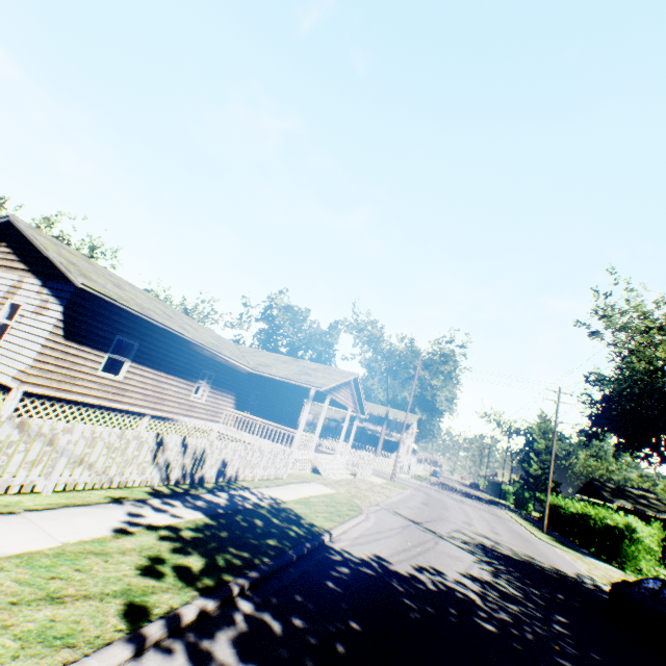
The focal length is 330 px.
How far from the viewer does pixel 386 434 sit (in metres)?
57.6

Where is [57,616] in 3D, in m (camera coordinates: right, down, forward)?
(-2.72, 2.80, 3.29)

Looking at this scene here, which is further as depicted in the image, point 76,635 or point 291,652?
point 291,652

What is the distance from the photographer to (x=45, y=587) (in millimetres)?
3619

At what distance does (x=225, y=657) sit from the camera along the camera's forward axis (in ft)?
11.8

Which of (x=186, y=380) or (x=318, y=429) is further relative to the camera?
(x=318, y=429)

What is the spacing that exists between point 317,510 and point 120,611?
25.6ft

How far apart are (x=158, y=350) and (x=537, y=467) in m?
70.9

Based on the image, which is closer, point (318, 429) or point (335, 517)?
point (335, 517)

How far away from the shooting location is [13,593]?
339 cm

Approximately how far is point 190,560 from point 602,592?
15234mm

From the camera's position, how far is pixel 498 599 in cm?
807

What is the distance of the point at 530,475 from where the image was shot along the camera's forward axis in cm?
6262

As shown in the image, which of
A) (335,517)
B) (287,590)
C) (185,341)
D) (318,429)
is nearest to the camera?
(287,590)

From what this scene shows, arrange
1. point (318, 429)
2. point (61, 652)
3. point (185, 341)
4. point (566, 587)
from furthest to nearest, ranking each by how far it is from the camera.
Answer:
1. point (318, 429)
2. point (185, 341)
3. point (566, 587)
4. point (61, 652)

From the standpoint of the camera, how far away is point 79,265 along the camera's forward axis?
12.4 metres

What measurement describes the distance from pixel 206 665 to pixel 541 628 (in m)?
7.49

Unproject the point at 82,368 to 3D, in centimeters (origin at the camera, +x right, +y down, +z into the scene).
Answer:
(-882, 127, 1174)

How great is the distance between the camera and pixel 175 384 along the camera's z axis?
51.2ft

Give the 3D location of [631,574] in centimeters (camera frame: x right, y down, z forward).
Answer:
(1686, 1368, 1883)

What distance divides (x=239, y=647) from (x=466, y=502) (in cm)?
3548

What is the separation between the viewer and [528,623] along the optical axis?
23.5ft

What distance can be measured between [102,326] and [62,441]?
7216mm
